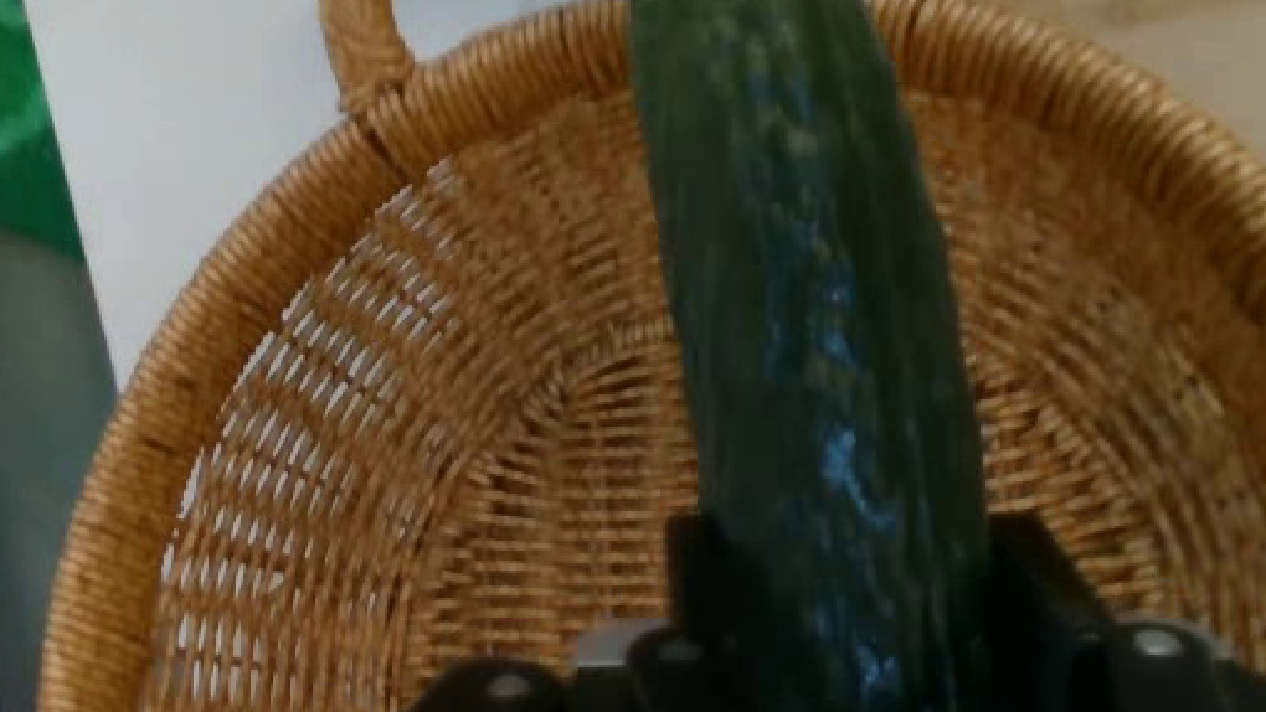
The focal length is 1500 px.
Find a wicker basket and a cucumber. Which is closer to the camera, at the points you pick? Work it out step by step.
Wicker basket: pixel (398, 452), depth ≈ 36.0 cm
Cucumber: pixel (803, 239), depth ≈ 16.4 cm
Compare the depths: 16.4 < 36.0
Closer to the camera: cucumber
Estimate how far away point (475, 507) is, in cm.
35.9
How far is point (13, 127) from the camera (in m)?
0.638
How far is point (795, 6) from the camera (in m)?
0.173
